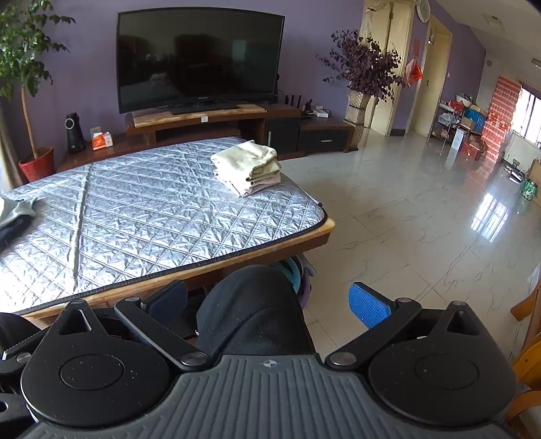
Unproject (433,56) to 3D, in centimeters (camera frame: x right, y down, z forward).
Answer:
(268.6, -277.3, 273.6)

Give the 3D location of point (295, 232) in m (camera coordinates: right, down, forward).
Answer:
(0.063, 0.015, 0.608)

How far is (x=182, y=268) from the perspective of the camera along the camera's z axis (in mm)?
485

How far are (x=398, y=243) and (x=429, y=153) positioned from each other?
8.081 feet

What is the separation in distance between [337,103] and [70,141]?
2386 millimetres

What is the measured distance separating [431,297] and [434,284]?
0.102m

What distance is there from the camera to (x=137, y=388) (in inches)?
1.66

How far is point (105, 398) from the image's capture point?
0.036 meters

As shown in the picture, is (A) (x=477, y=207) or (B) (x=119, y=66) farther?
(A) (x=477, y=207)

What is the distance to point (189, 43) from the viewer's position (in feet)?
3.856

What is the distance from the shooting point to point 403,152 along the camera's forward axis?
262.0cm

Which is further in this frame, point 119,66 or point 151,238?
point 119,66

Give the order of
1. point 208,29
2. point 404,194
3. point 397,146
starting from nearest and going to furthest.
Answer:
point 208,29
point 404,194
point 397,146

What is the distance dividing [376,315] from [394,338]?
0.109ft

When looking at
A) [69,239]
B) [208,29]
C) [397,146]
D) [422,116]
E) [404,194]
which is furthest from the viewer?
[422,116]

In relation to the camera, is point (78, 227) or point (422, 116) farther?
point (422, 116)

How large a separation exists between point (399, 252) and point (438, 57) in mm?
3926

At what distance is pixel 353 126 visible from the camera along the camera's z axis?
6.899ft

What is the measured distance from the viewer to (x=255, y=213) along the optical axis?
651mm

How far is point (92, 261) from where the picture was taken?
18.13 inches

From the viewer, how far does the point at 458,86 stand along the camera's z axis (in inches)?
129.37

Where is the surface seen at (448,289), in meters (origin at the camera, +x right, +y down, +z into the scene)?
(0.926, 0.330, 1.036)

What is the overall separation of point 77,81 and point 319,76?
79.59 inches
